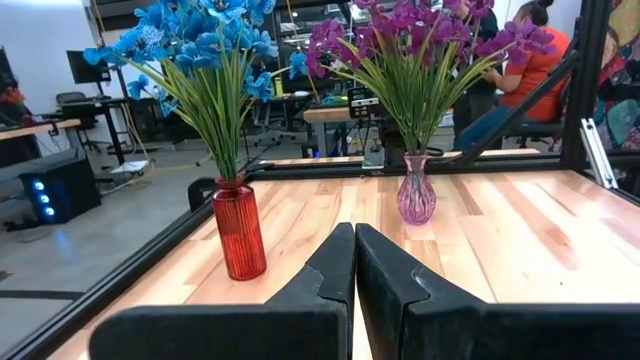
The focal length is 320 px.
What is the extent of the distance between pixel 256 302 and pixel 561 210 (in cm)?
48.6

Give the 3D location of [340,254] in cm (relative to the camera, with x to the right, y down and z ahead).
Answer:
(0.4, 1.8, 8.1)

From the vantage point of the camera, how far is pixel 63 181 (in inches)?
112.71

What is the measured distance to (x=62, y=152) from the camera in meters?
3.241

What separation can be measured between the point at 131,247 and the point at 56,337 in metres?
2.307

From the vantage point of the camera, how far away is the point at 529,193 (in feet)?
1.915

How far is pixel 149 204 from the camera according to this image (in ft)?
10.244

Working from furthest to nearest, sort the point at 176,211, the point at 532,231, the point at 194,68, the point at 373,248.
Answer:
the point at 176,211 → the point at 532,231 → the point at 194,68 → the point at 373,248

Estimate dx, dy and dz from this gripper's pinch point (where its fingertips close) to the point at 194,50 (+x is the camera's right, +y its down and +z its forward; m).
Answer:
(-0.122, -0.134, 0.169)

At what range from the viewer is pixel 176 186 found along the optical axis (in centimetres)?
358.1

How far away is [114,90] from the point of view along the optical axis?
387.0cm

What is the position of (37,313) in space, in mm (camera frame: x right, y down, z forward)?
(-1522, 693, 1708)

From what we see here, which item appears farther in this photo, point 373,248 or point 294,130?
point 294,130

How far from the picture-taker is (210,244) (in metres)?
0.515

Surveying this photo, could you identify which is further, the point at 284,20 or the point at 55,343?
the point at 284,20

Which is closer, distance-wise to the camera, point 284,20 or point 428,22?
point 428,22

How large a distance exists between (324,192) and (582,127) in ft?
1.751

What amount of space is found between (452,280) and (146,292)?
1.237 ft

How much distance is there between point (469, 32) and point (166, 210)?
3.054 meters

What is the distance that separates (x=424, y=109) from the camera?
437 millimetres

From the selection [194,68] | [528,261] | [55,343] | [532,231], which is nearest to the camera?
[194,68]

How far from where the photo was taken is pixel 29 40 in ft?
12.015

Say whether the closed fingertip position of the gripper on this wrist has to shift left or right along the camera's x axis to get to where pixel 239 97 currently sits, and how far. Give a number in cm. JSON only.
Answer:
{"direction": "left", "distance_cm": 9.8}

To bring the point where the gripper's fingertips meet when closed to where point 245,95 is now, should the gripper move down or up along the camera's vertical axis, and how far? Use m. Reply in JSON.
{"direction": "up", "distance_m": 0.113}

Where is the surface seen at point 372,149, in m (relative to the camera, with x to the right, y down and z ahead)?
(0.134, -0.092, 0.885)

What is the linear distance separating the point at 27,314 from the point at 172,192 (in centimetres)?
180.2

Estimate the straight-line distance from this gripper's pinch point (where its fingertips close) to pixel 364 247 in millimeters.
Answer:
23
